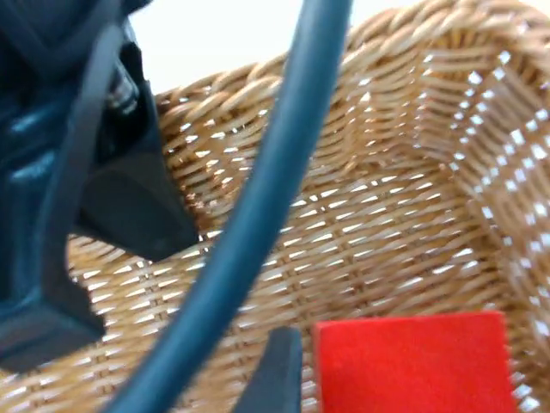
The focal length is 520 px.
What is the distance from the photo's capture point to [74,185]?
110 millimetres

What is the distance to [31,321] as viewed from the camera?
95 mm

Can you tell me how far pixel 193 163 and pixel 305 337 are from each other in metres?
0.083

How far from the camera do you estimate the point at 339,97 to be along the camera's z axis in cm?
17.6

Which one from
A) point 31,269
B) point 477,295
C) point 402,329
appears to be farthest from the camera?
point 477,295

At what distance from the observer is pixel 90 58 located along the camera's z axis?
122 millimetres

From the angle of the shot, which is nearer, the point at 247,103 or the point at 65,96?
the point at 65,96

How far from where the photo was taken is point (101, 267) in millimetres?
223

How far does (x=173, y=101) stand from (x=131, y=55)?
0.066 feet

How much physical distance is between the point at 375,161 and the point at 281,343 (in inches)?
5.29

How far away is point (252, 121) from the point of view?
0.584 ft

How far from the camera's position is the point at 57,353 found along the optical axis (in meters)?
0.104

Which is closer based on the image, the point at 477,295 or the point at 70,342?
the point at 70,342

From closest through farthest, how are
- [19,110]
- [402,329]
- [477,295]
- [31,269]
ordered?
[31,269] → [19,110] → [402,329] → [477,295]

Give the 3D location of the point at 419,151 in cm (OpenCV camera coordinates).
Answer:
(6.1, -2.9, 22.0)

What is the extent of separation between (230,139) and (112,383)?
110 millimetres

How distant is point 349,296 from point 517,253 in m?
0.066

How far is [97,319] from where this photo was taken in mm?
107

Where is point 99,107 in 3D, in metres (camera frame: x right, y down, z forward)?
(-0.040, -0.026, 0.121)

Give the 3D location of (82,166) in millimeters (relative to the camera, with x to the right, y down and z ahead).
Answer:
(-41, -12, 113)

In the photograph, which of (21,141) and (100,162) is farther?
(100,162)

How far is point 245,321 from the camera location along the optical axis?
216 mm

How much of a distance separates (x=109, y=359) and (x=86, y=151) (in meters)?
0.125
